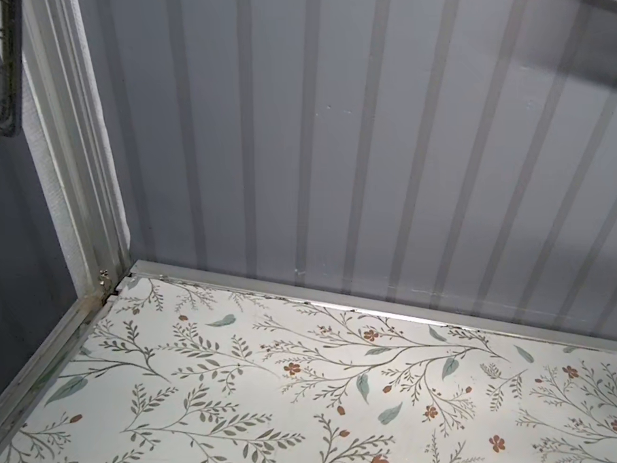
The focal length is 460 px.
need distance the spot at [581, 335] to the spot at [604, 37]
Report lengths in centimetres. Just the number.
35.1
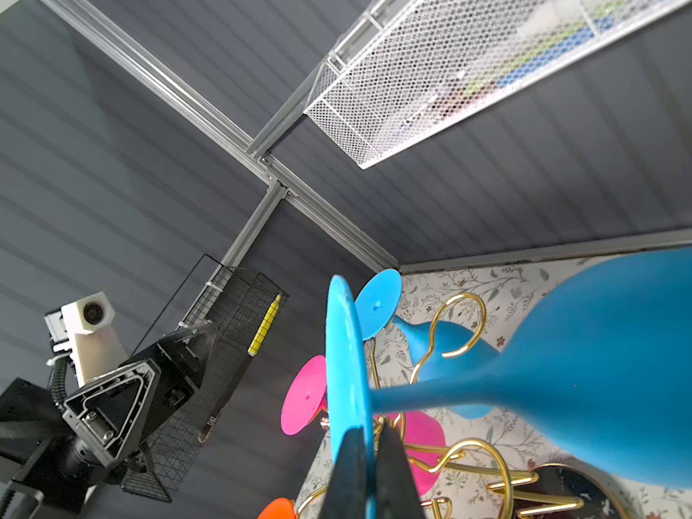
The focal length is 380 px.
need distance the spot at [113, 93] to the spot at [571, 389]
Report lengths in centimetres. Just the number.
93.0
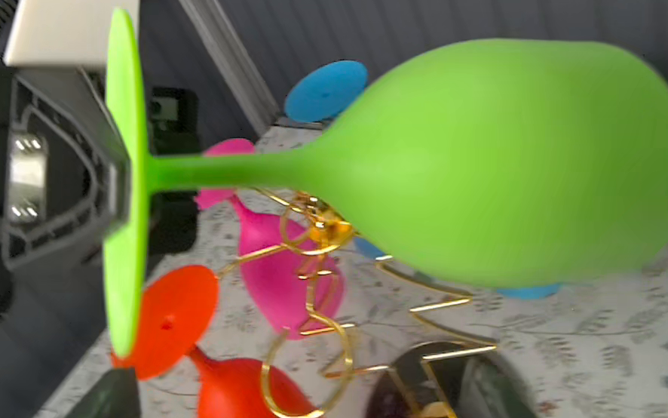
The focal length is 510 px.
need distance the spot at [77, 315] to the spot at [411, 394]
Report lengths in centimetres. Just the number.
59.0
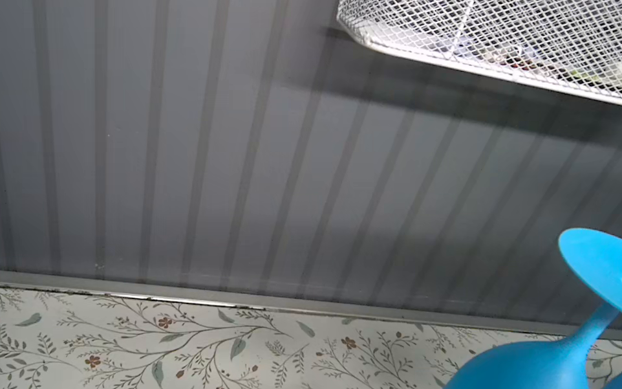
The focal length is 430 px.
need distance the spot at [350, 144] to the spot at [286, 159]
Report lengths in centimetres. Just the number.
7.7
